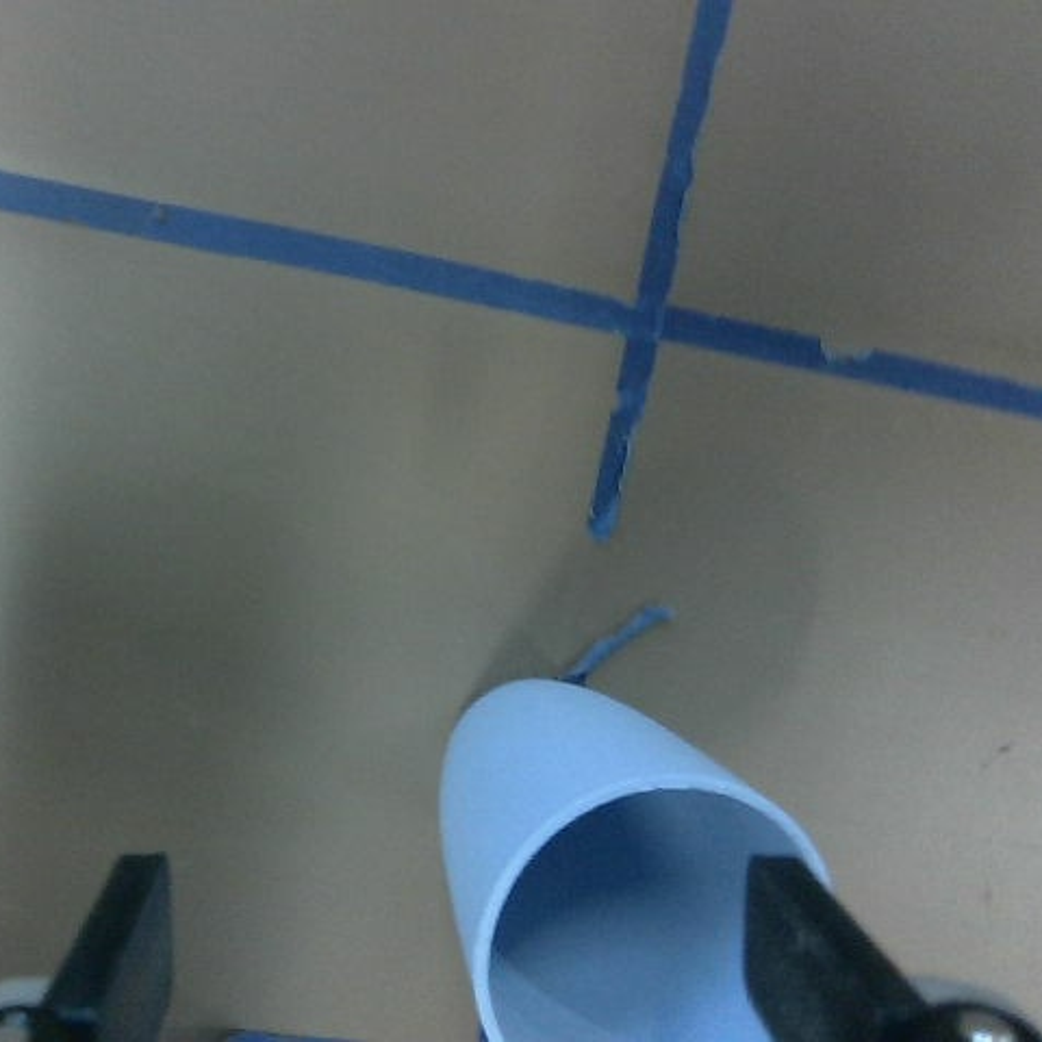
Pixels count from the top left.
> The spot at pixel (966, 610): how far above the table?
0.0 cm.
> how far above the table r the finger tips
16.2 cm.
